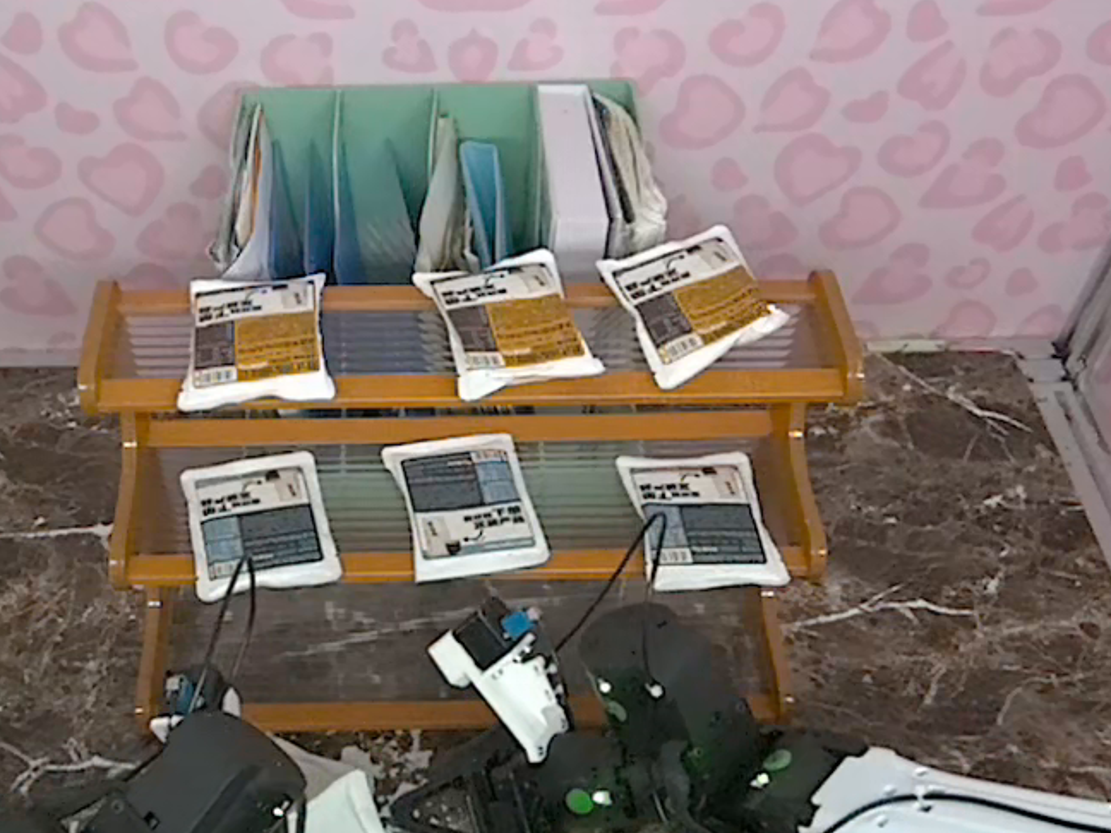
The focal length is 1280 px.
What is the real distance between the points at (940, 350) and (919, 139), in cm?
24.6
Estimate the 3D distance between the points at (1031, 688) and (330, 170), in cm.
70.0
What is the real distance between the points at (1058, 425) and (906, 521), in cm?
22.1
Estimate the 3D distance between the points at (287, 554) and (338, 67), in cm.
42.7
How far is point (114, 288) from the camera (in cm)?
85.9
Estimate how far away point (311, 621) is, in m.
1.042
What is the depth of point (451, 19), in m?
1.019
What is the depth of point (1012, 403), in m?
1.197
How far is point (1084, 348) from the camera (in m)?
1.250
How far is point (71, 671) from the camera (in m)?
1.022
